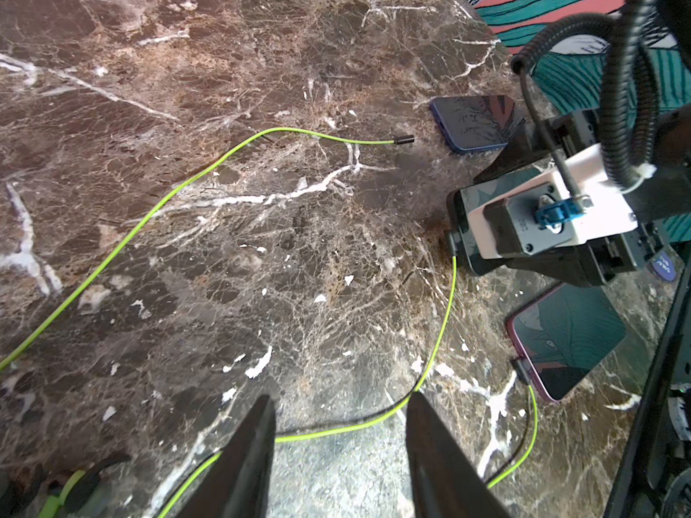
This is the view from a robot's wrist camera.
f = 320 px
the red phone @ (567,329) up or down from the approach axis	down
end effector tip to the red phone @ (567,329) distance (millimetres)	307
